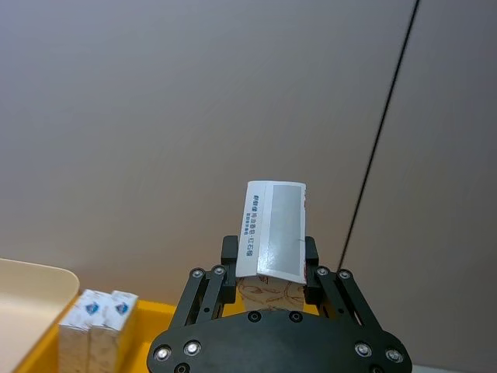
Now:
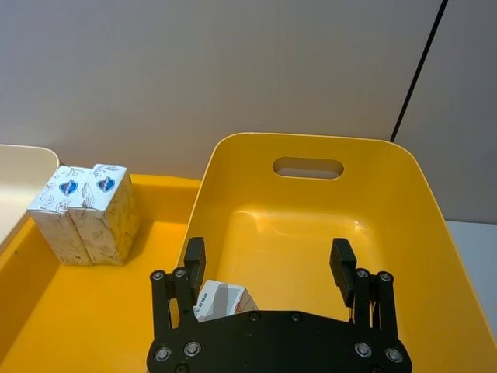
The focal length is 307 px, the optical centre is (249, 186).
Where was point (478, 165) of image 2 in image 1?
[394, 315]
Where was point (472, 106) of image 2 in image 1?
[381, 275]
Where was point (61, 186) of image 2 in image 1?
[87, 307]
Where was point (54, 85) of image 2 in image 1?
[97, 228]
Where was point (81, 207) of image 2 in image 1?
[102, 326]
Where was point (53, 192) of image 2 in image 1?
[80, 311]
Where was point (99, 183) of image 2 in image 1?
[116, 307]
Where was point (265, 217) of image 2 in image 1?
hidden
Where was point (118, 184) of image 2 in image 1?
[130, 309]
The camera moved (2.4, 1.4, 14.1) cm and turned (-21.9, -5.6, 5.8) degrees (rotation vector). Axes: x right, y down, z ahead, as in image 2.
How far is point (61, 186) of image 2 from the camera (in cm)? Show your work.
Same point in image 1: (87, 307)
Lens distortion: small
With the camera's turn undone = (87, 307) rotated by (21.9, 5.6, -5.8) degrees = (140, 194)
Parallax in x = 140 - 61 = 79 px
Pixels from centre = 140 - 249 = -109 px
Depth = (focal length · move right - pixels from centre · move ahead) / parallax = (307 · 2.4 - (-109) · 14.1) / 79 = (736.8 - (-1536.9)) / 79 = 2273.7 / 79 = 28.8 cm
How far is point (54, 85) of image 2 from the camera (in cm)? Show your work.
Same point in image 1: (97, 228)
Lens distortion: small
With the camera's turn undone = (97, 228) rotated by (21.9, 5.6, -5.8) degrees = (130, 123)
Parallax in x = 130 - 54 = 76 px
Pixels from centre = 130 - 249 = -119 px
Depth = (focal length · move right - pixels from centre · move ahead) / parallax = (307 · 2.4 - (-119) · 14.1) / 76 = (736.8 - (-1677.9)) / 76 = 2414.7 / 76 = 31.8 cm
